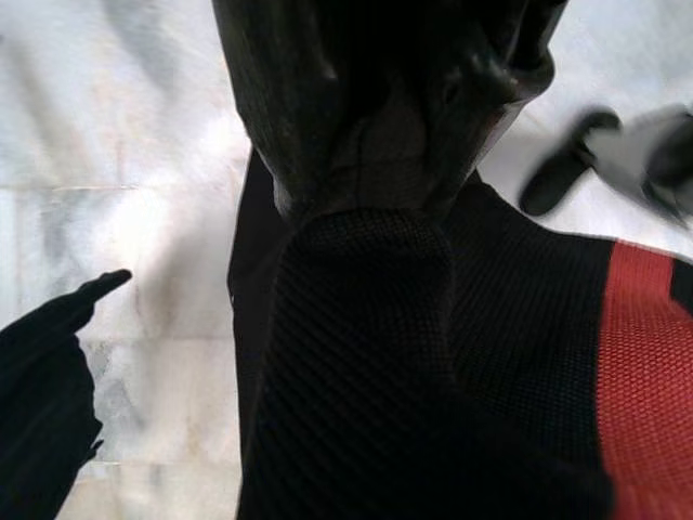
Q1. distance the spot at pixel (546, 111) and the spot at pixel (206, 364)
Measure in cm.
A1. 70.7

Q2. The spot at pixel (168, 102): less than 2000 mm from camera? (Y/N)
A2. Y

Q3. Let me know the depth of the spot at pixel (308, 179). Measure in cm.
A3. 6.3

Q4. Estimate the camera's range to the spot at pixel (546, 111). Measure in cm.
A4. 63.6

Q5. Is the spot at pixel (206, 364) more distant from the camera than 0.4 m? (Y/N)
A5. Y

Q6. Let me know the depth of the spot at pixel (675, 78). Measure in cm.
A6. 61.4

